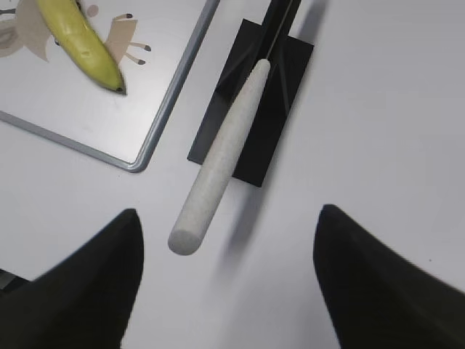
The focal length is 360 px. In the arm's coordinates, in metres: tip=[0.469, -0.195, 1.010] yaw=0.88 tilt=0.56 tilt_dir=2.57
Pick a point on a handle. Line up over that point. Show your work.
Handle: pixel (207, 190)
Spot straight below the gripper: (243, 218)
Offset right in the picture ≈ -0.017 m
Offset up in the picture ≈ 0.019 m
Picture right, in the arm's axes = (cos(yaw), sin(yaw)) = (cos(0.88), sin(0.88)) = (0.637, 0.771)
Picture up, in the arm's axes = (-sin(yaw), cos(yaw)) = (-0.771, 0.637)
Move = offset right × picture right + offset up × picture up = -0.017 × (0.637, 0.771) + 0.019 × (-0.771, 0.637) = (-0.025, -0.001) m
Goal = tip + move = (0.469, -0.195) + (-0.025, -0.001) = (0.444, -0.196) m
Length of the move = √((-0.025)² + (-0.001)²) = 0.025 m
Lined up before the move (within 0.02 m)? 0.025 ≥ 0.02, so no
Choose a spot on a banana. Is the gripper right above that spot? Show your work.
Banana: pixel (65, 21)
Spot straight below the gripper: (243, 218)
Offset right in the picture ≈ -0.158 m
Offset up in the picture ≈ 0.179 m
Picture right, in the arm's axes = (cos(yaw), sin(yaw)) = (cos(0.88), sin(0.88)) = (0.637, 0.771)
Picture up, in the arm's axes = (-sin(yaw), cos(yaw)) = (-0.771, 0.637)
Move = offset right × picture right + offset up × picture up = -0.158 × (0.637, 0.771) + 0.179 × (-0.771, 0.637) = (-0.239, -0.008) m
Goal = tip + move = (0.469, -0.195) + (-0.239, -0.008) = (0.230, -0.203) m
Length of the move = √((-0.239)² + (-0.008)²) = 0.239 m
Lined up (within 0.02 m)? 0.239 ≥ 0.02, so no
